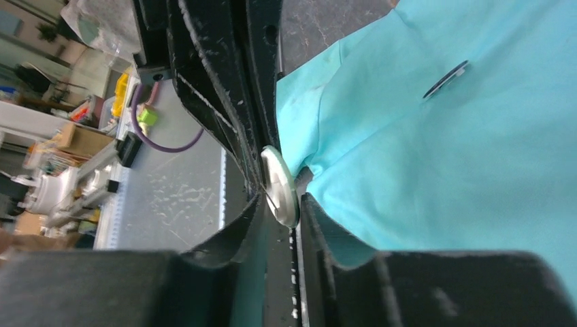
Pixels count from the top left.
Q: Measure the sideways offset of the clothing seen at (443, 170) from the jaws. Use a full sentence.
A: The TCP must translate sideways to align with the clothing seen at (443, 170), by 13.3 cm to the right.
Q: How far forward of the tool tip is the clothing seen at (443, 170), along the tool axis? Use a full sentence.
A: The approach-axis offset between the TCP and the clothing seen at (443, 170) is 6.9 cm.
